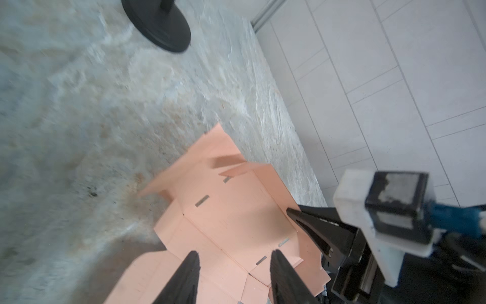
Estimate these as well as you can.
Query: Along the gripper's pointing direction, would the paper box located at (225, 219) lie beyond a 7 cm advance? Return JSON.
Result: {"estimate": true}
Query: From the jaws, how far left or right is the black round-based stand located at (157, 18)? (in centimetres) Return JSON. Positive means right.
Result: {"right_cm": -12.3}
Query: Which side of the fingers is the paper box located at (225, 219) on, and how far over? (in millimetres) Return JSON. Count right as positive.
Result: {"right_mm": -11}
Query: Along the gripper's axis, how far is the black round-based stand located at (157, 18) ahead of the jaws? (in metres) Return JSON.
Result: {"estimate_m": 0.290}
